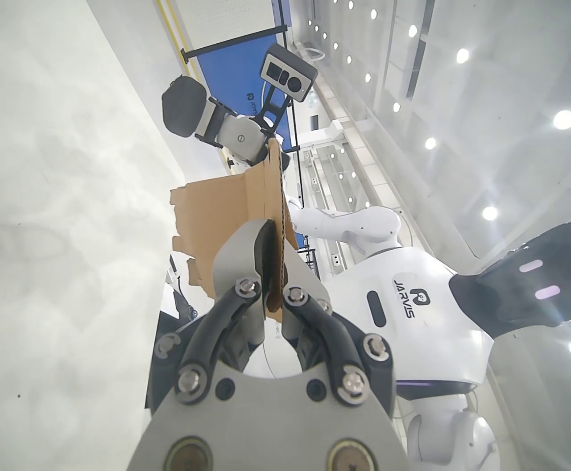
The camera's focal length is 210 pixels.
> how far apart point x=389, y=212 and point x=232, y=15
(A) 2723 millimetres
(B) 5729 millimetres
A
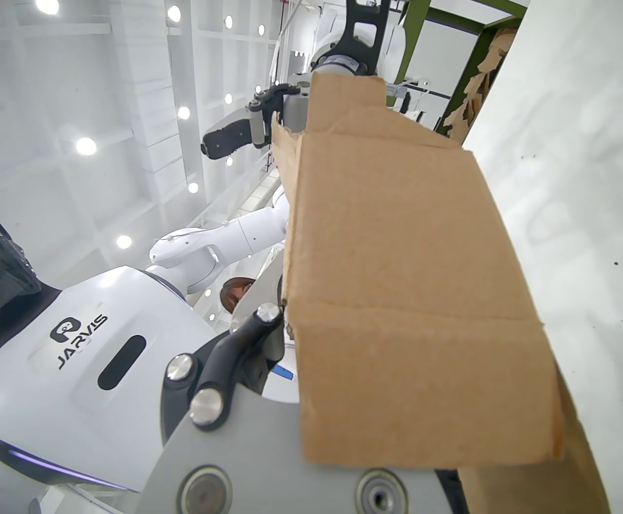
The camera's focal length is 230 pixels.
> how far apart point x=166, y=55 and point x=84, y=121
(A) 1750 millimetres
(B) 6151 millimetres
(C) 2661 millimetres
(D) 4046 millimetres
A
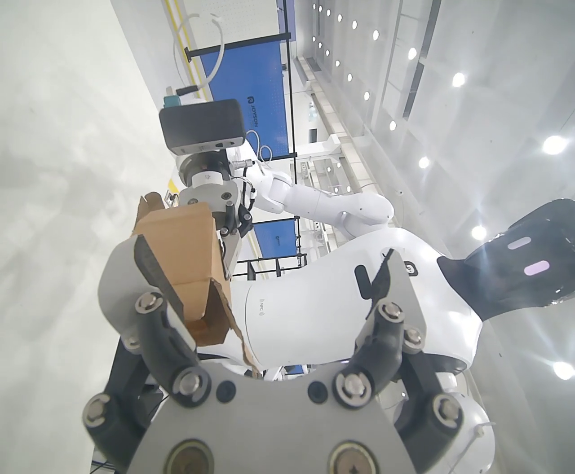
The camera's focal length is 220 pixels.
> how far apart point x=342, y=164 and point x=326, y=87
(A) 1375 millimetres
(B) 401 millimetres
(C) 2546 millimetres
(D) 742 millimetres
C
